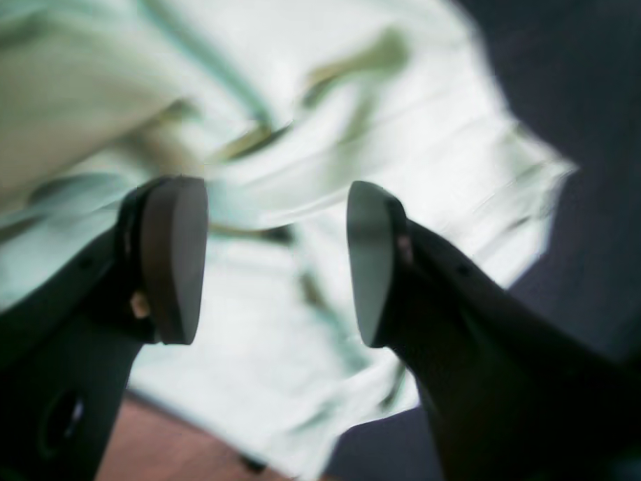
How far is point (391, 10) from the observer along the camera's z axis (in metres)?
0.19

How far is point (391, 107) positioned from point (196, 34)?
10.4cm

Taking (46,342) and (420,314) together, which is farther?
(420,314)

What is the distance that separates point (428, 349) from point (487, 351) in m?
0.02

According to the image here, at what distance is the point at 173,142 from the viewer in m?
0.15

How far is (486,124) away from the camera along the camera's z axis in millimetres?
243

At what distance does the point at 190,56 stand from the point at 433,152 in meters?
0.14

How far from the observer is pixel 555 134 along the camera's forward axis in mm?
284

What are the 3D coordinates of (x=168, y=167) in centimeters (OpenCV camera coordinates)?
(-6.3, -3.0, 15.3)

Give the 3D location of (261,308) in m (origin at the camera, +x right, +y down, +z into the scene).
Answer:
(-0.031, 0.036, 0.200)

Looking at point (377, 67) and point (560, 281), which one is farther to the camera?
point (560, 281)

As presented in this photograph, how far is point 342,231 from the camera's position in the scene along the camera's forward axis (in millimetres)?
211

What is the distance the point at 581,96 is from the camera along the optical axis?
0.937 feet

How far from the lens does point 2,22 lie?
0.362ft

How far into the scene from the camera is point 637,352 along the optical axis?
1.624 feet

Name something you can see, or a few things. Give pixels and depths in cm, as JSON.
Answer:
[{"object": "rumpled T-shirt", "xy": [313, 90], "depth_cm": 17.6}]

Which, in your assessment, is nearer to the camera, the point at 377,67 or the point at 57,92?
the point at 57,92

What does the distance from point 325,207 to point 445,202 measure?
0.09 metres
